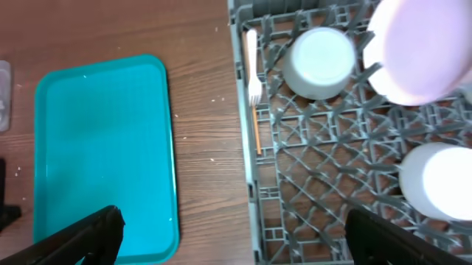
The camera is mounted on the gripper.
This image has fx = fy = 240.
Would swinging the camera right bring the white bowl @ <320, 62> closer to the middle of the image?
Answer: yes
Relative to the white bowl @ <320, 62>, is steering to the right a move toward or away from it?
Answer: toward
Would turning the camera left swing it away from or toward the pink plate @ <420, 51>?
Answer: away from
